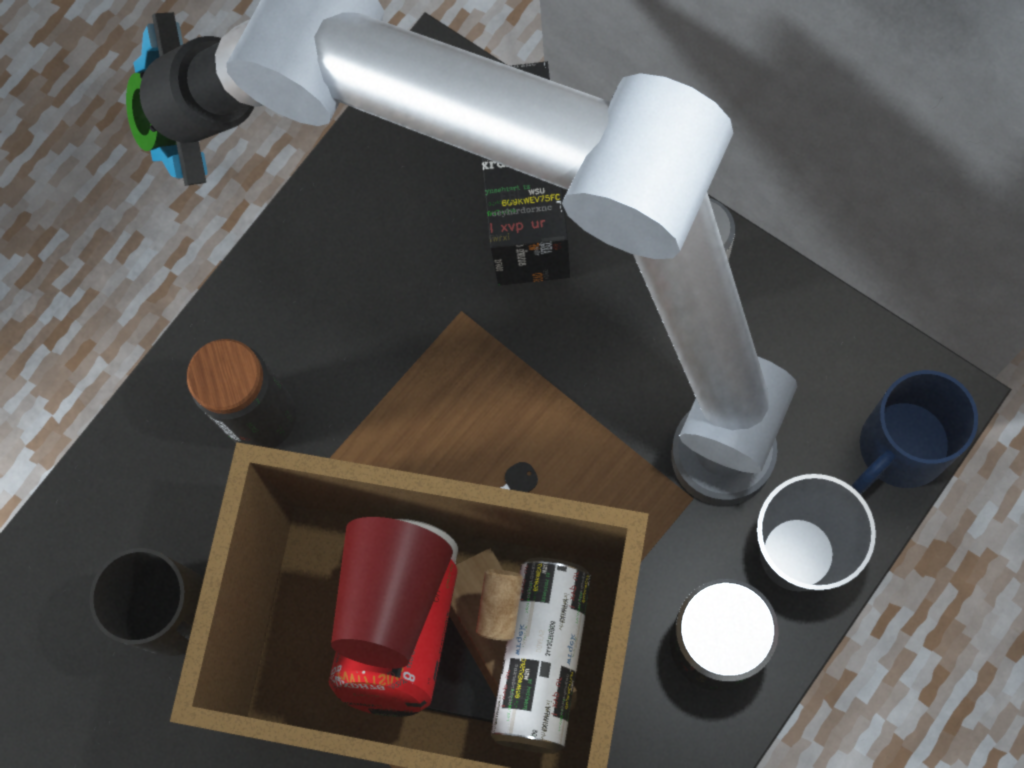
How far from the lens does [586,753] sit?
116.7 centimetres

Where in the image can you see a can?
[542, 657]

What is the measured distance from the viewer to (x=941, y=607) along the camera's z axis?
1938 mm

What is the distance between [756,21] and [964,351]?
1.730 ft

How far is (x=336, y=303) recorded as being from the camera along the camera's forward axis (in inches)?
50.48

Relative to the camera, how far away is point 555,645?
1068mm

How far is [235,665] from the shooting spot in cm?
112.7

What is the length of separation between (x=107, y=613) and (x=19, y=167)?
3.970ft

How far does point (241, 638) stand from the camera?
1131 millimetres

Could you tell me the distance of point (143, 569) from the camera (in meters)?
1.19

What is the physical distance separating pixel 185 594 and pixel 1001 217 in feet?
2.65

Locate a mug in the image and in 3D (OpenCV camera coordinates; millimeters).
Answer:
(919, 428), at (333, 36, 1220)

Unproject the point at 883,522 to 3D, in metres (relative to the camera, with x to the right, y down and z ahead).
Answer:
(0.300, 0.112, 1.206)

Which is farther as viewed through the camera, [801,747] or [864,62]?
[801,747]

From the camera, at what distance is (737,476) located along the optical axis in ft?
3.89

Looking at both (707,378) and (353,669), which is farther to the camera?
(353,669)

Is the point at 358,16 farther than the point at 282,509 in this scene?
No

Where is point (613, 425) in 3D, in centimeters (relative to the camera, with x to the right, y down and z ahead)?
(8.4, 3.4, 124.0)

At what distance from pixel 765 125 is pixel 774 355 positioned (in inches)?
14.64
